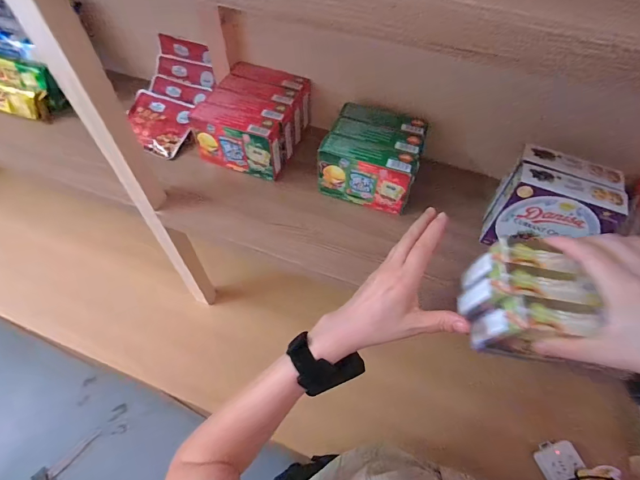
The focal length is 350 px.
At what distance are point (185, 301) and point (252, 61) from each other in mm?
534

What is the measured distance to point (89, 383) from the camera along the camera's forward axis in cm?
143.4

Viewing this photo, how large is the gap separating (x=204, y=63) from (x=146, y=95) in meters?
0.124

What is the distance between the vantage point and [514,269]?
0.295 meters

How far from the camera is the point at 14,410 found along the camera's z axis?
1.430 metres

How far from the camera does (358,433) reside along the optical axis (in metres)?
0.720

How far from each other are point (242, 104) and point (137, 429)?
1.446 meters

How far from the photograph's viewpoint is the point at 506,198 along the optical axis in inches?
18.48

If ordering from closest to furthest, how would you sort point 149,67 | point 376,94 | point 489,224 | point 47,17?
point 47,17, point 489,224, point 376,94, point 149,67

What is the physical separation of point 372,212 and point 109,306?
67.7cm

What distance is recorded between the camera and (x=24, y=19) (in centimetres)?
34.4

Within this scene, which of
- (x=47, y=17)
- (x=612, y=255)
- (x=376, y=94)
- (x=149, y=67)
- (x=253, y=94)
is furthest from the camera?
(x=149, y=67)

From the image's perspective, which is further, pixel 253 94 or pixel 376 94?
pixel 376 94

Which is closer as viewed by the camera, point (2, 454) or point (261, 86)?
point (261, 86)

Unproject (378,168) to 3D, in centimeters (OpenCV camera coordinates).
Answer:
(8.3, -10.0, 49.1)

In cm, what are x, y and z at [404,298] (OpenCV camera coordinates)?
(8.2, 5.6, 33.0)

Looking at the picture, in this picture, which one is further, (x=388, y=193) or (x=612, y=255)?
(x=388, y=193)

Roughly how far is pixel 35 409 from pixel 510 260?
6.175 feet

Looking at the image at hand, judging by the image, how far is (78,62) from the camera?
379 mm

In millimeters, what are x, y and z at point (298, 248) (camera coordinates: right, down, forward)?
(-32, 14, 520)

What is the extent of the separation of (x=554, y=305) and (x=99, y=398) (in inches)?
66.62

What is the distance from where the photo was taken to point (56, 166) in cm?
64.8

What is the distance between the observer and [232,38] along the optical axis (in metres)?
0.642
